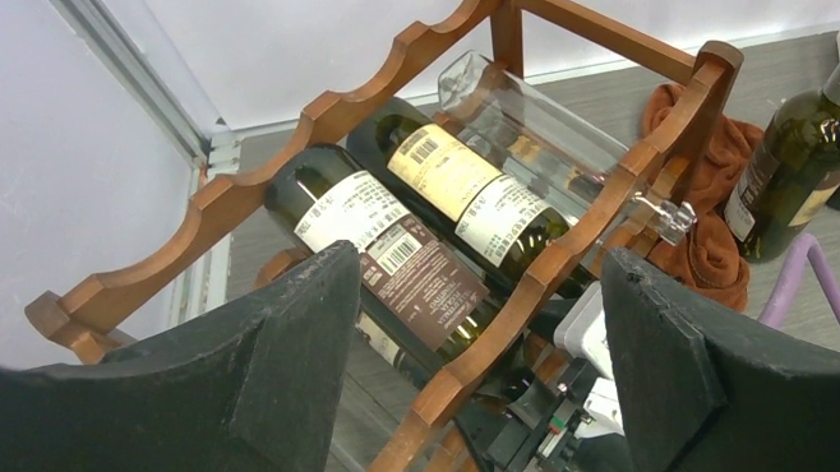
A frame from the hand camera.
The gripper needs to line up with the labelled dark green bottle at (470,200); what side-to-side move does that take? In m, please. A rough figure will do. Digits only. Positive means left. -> +0.01
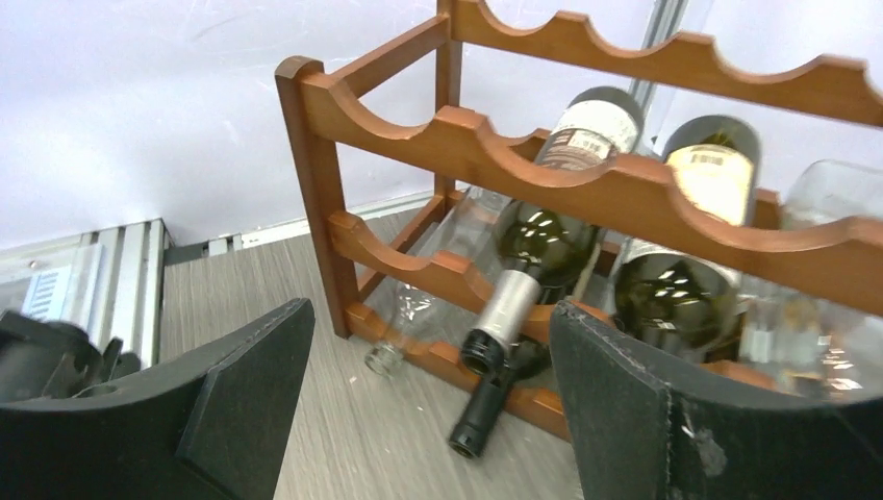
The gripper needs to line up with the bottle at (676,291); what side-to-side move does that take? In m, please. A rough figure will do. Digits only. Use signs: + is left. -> -0.15
